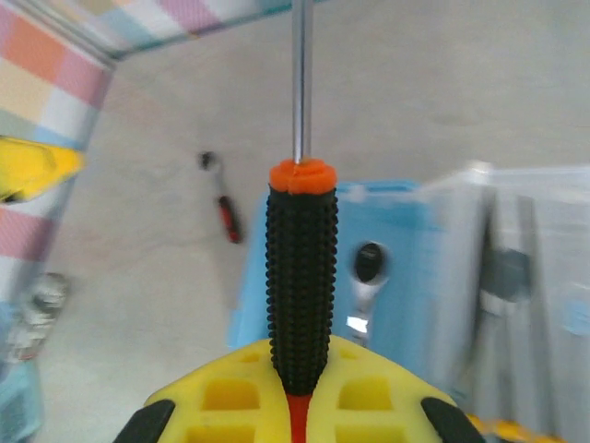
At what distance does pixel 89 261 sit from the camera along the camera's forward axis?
1.970ft

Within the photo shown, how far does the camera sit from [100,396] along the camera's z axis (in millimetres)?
495

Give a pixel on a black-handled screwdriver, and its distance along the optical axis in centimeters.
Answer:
(301, 277), 6.4 centimeters

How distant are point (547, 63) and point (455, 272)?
0.748 feet

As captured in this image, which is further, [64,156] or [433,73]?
[433,73]

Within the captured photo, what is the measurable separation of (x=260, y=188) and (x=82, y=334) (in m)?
0.38

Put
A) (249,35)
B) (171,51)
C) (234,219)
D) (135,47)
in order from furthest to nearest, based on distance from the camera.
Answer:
(135,47), (171,51), (249,35), (234,219)

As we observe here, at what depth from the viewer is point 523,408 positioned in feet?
0.53

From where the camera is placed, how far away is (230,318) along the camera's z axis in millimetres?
411

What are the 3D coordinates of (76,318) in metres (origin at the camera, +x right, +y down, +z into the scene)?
(-0.342, 0.154, 0.575)

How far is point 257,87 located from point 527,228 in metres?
0.40

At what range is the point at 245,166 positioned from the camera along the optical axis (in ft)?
1.52

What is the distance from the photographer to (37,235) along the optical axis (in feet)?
2.40

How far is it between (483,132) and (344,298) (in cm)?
19.8

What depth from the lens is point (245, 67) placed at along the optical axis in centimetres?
51.9

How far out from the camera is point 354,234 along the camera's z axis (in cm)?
26.0

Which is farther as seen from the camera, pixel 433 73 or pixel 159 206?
pixel 159 206

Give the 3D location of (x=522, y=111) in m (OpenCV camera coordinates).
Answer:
(0.197, -0.095, 0.305)
